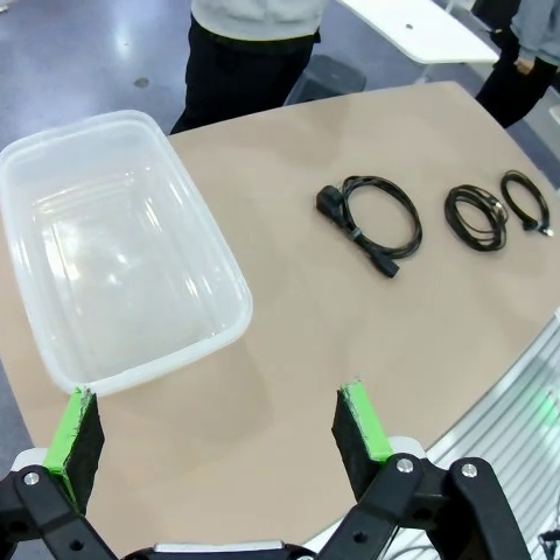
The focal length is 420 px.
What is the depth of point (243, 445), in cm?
45.9
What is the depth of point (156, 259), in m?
0.540
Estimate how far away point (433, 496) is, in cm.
9.0
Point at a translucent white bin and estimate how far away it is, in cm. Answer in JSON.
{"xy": [134, 291], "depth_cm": 51.5}
